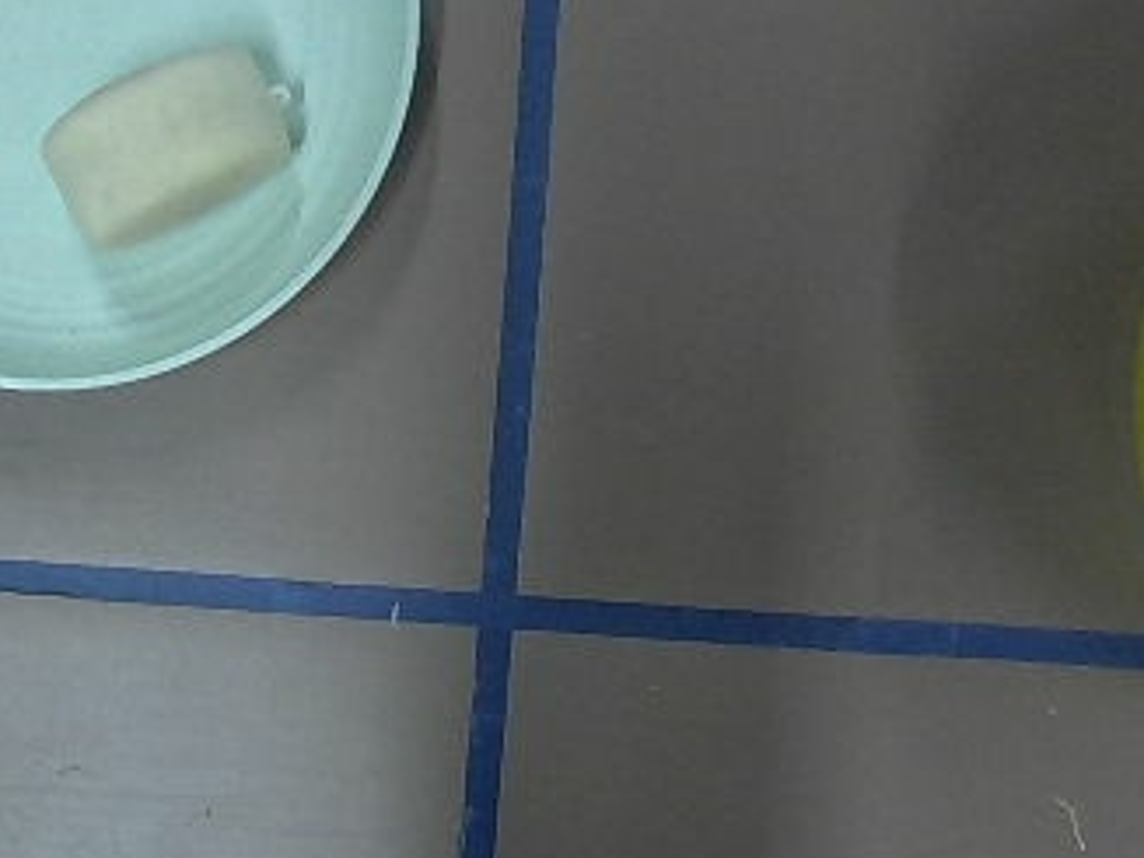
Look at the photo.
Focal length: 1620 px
Operator: If the camera pans left, does the cream-white bun leave the frame earlier or later than whatever is at the centre right now?
Robot: Later
Operator: To look directly at the cream-white bun, should a person facing the camera head-on turn left or right?
Robot: Right
